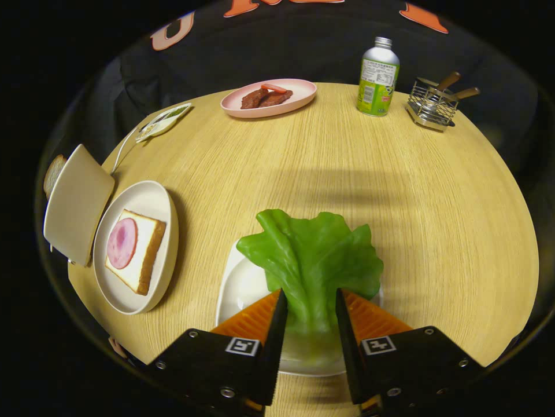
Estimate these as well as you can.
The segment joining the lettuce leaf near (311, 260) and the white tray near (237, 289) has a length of 75 mm.
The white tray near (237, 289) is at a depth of 155 mm.
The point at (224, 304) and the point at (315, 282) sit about 85 mm from each other.
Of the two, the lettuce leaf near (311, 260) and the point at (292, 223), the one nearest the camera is the lettuce leaf near (311, 260).
